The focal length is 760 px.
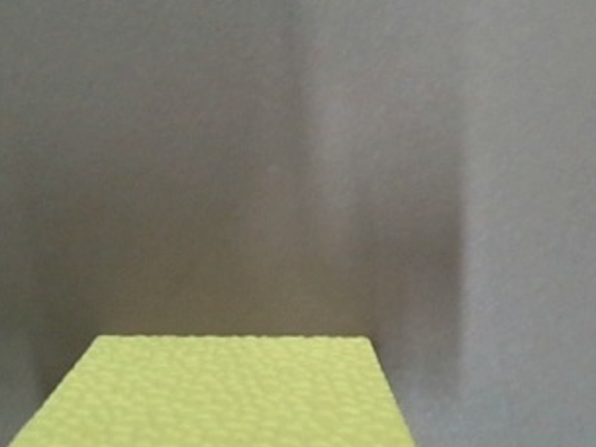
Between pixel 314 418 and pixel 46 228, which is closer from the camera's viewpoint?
pixel 314 418

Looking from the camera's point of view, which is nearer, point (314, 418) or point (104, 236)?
point (314, 418)

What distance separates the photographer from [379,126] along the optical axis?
0.163 metres

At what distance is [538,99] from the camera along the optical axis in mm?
163

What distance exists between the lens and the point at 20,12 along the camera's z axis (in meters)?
0.156

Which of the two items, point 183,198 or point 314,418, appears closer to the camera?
point 314,418

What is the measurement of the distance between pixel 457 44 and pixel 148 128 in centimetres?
6.8

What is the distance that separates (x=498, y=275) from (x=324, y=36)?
6.4 cm

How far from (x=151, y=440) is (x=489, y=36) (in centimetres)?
10.6

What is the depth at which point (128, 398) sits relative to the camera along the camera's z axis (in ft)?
0.424

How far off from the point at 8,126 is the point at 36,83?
0.011 meters

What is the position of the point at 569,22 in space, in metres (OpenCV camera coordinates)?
(0.057, -0.042, 0.161)

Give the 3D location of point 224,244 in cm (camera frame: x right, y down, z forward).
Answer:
(-1.6, 0.4, 16.5)

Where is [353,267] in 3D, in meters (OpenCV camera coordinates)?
(0.012, 0.010, 0.167)

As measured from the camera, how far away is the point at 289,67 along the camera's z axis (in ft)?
0.525

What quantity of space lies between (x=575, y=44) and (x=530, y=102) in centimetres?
1.5

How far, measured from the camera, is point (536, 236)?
16.8 centimetres

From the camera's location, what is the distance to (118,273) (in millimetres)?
166

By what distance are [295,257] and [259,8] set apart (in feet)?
0.176

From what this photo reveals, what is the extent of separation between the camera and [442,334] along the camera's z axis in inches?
6.70

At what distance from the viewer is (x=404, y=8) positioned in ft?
0.522
